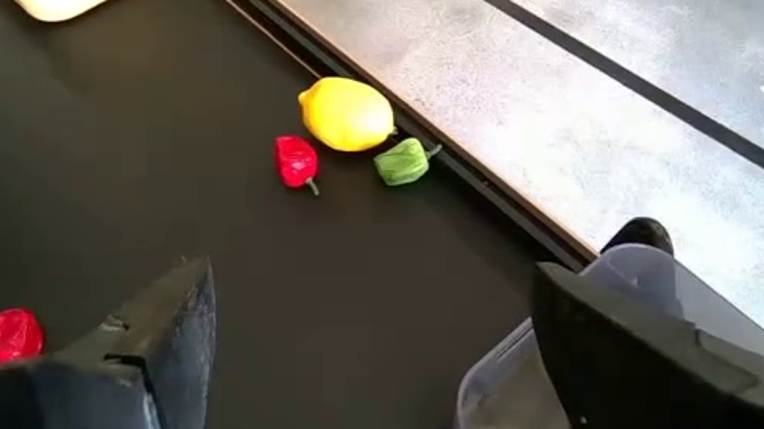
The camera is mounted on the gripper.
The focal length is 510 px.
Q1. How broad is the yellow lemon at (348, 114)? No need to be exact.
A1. Something like 6 centimetres.

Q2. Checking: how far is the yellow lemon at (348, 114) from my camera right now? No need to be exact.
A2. Its depth is about 36 centimetres.

